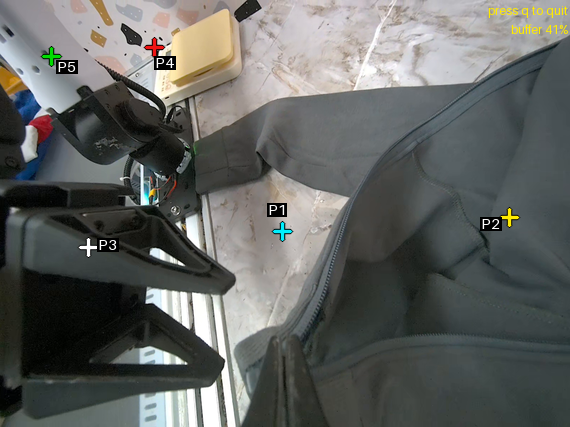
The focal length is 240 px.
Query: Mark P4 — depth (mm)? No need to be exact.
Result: That's 533 mm.
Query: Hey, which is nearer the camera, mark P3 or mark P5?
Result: Mark P3 is closer.
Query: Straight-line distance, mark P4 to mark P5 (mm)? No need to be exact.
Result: The distance is about 374 mm.
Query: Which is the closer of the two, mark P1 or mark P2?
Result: Mark P2, by the look of it.
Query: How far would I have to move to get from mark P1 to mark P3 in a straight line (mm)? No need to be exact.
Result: It's about 218 mm.
